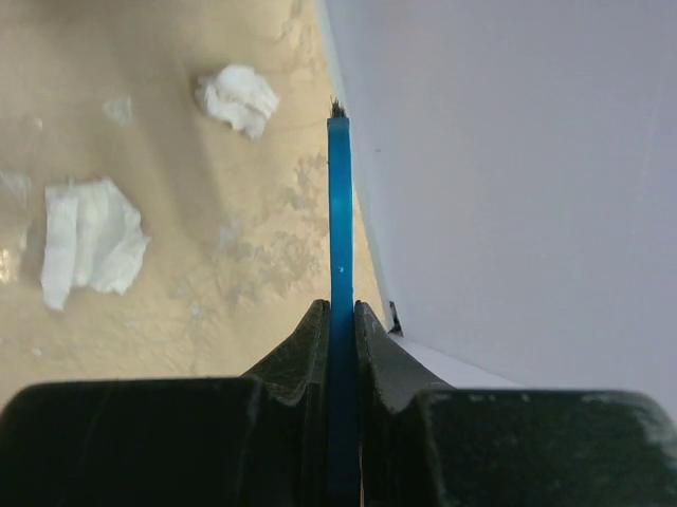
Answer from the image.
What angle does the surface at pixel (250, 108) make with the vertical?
42°
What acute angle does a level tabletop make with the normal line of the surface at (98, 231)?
84°
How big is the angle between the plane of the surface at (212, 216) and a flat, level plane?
0°
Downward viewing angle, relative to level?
39°
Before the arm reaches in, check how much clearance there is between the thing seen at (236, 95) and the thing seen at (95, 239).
7.7 centimeters
